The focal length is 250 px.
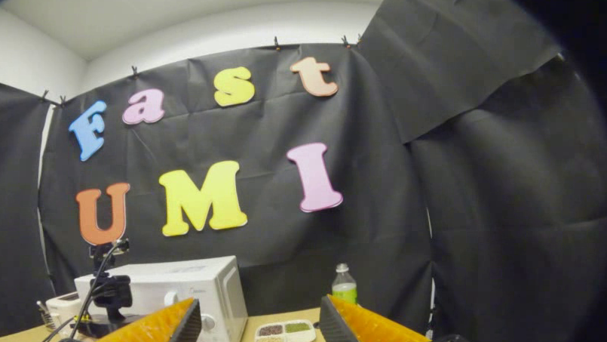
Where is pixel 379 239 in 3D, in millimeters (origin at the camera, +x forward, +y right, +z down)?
(856, 299, 280)

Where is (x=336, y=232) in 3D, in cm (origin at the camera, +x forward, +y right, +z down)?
(86.1, 12.8, 25.2)

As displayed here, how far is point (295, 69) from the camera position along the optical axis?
3.517 feet

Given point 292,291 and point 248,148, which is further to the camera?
point 248,148

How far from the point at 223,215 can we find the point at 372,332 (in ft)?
2.69

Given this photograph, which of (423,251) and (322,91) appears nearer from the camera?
(423,251)

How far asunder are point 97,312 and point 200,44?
5.920 feet

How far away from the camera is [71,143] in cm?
78.3

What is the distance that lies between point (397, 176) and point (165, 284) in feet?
2.89

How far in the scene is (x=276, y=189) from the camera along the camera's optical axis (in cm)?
88.8

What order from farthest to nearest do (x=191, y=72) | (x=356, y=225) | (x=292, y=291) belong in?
(x=191, y=72), (x=356, y=225), (x=292, y=291)

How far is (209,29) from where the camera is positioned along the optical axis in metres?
1.46

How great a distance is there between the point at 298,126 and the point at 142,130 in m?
0.69

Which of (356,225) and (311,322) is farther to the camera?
(356,225)

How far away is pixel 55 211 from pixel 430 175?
162.9cm

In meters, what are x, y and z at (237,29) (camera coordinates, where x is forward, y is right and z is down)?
(1.452, -0.398, -1.211)

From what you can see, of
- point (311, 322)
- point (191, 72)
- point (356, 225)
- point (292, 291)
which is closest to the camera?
point (311, 322)

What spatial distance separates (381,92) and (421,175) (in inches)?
18.23

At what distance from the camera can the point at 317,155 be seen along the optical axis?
37.05 inches

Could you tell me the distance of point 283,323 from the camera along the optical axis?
0.57 meters

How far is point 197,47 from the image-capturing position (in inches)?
55.03

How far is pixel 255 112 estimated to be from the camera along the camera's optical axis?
3.231 feet

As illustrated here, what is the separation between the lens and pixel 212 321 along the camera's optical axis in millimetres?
384
